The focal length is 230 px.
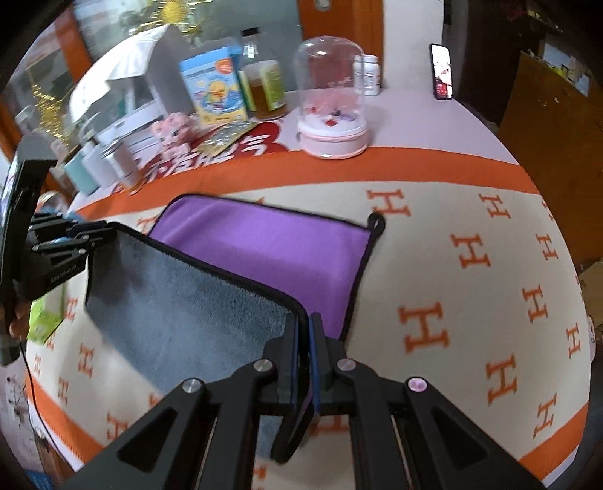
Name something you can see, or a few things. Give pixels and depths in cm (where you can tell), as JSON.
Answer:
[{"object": "pink glass-domed ornament", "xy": [332, 109]}, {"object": "phone", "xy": [442, 72]}, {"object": "orange-and-cream H-pattern cloth", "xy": [471, 264], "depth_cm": 20.9}, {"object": "towel", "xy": [271, 249], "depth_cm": 23.9}]

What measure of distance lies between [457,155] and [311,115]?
0.253 meters

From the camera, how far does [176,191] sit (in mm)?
323

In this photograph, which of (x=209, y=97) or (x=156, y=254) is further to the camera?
(x=209, y=97)

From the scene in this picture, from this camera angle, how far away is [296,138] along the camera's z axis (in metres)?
0.349

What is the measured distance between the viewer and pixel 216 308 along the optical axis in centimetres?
15.5

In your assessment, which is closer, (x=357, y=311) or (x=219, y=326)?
(x=219, y=326)

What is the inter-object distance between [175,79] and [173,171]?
27.0cm

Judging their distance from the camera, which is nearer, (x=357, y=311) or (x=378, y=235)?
(x=357, y=311)

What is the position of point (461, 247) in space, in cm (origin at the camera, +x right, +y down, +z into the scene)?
(18.3, -1.4, 22.0)

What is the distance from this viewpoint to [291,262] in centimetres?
22.9

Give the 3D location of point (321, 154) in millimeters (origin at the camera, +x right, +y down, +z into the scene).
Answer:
(28, -149, 304)

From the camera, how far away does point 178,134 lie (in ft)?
1.147

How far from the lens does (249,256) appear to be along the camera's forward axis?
23.9cm

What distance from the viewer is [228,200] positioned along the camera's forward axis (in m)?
0.282

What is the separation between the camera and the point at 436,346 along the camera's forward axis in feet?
0.582

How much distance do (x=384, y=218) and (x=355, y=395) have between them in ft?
0.720

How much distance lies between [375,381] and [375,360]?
13.0 centimetres
